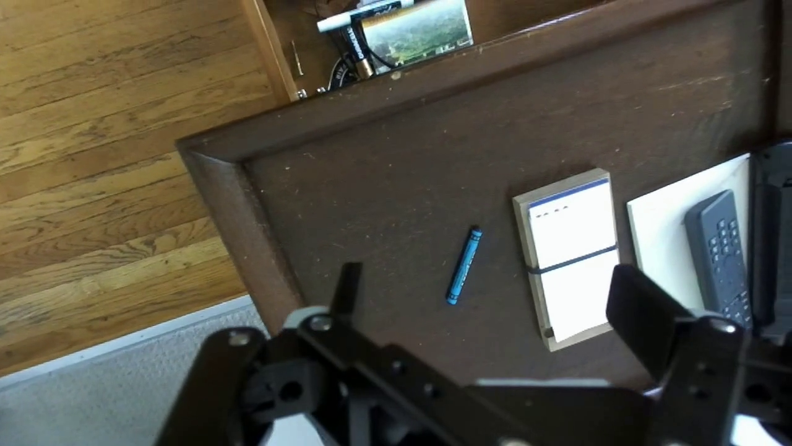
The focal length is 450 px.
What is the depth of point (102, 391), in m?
1.161
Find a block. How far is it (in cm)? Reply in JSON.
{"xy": [528, 244], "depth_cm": 39.5}
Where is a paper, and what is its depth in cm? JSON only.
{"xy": [575, 232], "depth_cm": 39.2}
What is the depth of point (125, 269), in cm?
107.0
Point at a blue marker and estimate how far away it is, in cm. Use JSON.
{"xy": [464, 266], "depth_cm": 40.6}
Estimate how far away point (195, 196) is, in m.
1.024
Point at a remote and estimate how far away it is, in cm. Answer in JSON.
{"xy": [718, 248], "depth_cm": 41.5}
